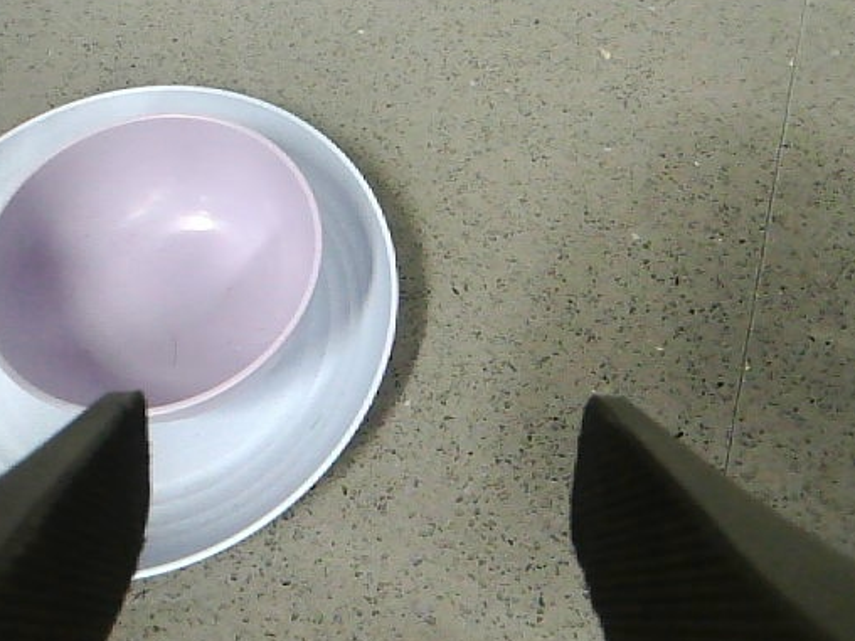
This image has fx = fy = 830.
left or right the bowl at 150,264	left
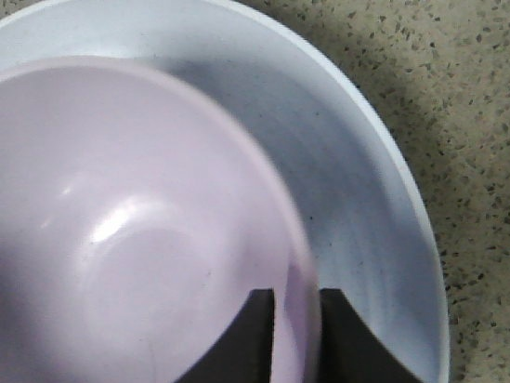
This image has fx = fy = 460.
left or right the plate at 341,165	right
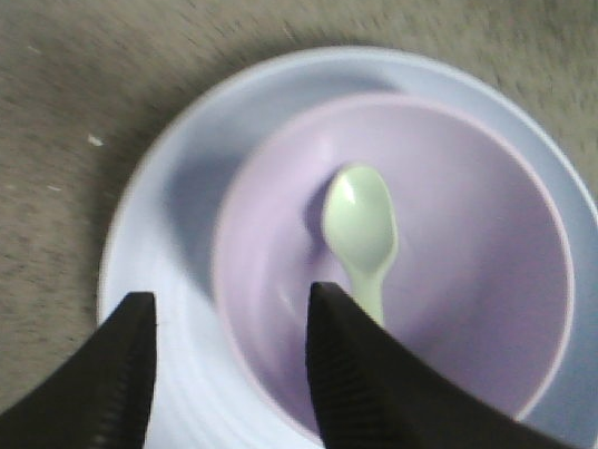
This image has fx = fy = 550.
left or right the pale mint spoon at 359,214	right
